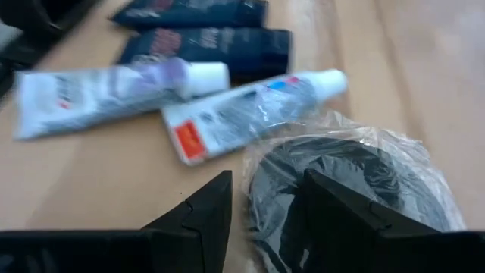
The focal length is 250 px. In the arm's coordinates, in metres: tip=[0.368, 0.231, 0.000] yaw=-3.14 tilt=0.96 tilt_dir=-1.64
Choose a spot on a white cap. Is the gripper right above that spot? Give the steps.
White cap: at (208, 74)
Spot straight below the gripper: (267, 179)
Offset right in the picture ~ -0.030 m
Offset up in the picture ~ 0.044 m
Picture right, in the arm's axes = (cos(yaw), sin(yaw)) = (cos(-3.14), sin(-3.14)) = (-1.000, -0.002)
Picture up, in the arm's axes = (-sin(yaw), cos(yaw)) = (0.002, -1.000)
Move = offset right * picture right + offset up * picture up = -0.030 * (-1.000, -0.002) + 0.044 * (0.002, -1.000) = (0.030, -0.044) m
Target = tip + move = (0.368, 0.231) + (0.030, -0.044) = (0.398, 0.187) m
Length of the move = sqrt(0.030**2 + (-0.044)**2) = 0.053 m
Lined up (within 0.02 m)? 0.053 >= 0.02, so no
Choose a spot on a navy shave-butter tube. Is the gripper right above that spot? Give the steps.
Navy shave-butter tube: at (253, 49)
Spot straight below the gripper: (267, 179)
Offset right in the picture ~ -0.008 m
Offset up in the picture ~ 0.066 m
Picture right, in the arm's axes = (cos(yaw), sin(yaw)) = (cos(-3.14), sin(-3.14)) = (-1.000, -0.002)
Picture up, in the arm's axes = (-sin(yaw), cos(yaw)) = (0.002, -1.000)
Move = offset right * picture right + offset up * picture up = -0.008 * (-1.000, -0.002) + 0.066 * (0.002, -1.000) = (0.008, -0.066) m
Target = tip + move = (0.368, 0.231) + (0.008, -0.066) = (0.376, 0.165) m
Length of the move = sqrt(0.008**2 + (-0.066)**2) = 0.066 m
Lined up (within 0.02 m)? 0.066 >= 0.02, so no
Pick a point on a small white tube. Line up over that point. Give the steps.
Small white tube: at (70, 101)
Spot straight below the gripper: (267, 179)
Offset right in the picture ~ -0.092 m
Offset up in the picture ~ 0.029 m
Picture right, in the arm's axes = (cos(yaw), sin(yaw)) = (cos(-3.14), sin(-3.14)) = (-1.000, -0.002)
Picture up, in the arm's axes = (-sin(yaw), cos(yaw)) = (0.002, -1.000)
Move = offset right * picture right + offset up * picture up = -0.092 * (-1.000, -0.002) + 0.029 * (0.002, -1.000) = (0.092, -0.029) m
Target = tip + move = (0.368, 0.231) + (0.092, -0.029) = (0.460, 0.202) m
Length of the move = sqrt(0.092**2 + (-0.029)**2) = 0.096 m
Lined up already (within 0.02 m)? 0.096 >= 0.02, so no
